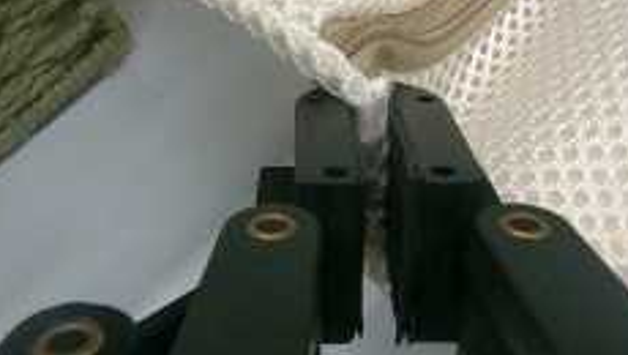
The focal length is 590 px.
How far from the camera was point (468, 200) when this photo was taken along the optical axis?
0.253ft

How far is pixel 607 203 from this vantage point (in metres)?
0.114

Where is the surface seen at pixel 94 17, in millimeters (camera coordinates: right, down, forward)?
(-53, -38, 143)

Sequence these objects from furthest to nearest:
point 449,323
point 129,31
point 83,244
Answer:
point 129,31 > point 83,244 > point 449,323

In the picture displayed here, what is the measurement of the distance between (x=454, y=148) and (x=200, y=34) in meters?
0.103

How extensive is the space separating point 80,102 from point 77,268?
0.046 meters

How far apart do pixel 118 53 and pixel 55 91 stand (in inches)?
0.86

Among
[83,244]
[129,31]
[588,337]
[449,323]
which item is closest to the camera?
[588,337]

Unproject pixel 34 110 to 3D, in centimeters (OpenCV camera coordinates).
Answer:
(-6.7, -1.6, 14.4)

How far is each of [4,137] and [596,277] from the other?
13.2 cm

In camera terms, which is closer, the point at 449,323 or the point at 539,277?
the point at 539,277

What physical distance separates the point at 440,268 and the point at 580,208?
0.049 metres

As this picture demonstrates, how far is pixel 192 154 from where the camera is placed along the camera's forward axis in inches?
5.83

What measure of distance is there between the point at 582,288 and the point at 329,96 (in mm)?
52

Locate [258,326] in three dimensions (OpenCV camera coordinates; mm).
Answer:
(-5, 14, 57)

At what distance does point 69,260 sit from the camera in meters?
0.136

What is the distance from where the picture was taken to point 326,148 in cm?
8.4

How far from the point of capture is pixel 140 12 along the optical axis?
0.557ft

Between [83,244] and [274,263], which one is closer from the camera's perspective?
[274,263]

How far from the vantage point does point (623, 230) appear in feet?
0.369

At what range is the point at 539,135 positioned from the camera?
0.410 feet

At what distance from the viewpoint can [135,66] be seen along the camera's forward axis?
161 mm
